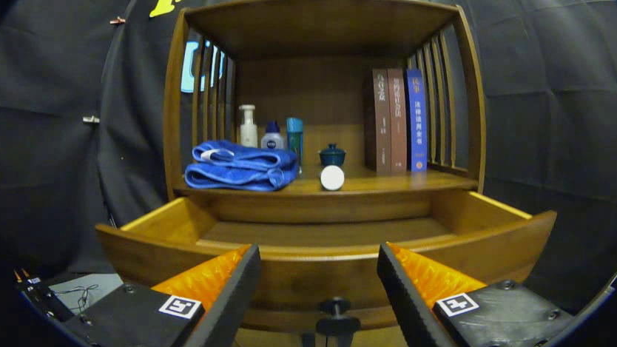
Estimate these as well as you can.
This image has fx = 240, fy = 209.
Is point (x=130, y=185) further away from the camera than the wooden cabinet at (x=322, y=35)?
Yes
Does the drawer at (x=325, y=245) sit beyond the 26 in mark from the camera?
No
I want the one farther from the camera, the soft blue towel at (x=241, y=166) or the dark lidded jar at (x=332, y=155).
dark lidded jar
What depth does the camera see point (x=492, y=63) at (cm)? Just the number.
69.5
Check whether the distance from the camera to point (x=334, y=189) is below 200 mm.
No
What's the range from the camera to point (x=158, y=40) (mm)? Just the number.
909
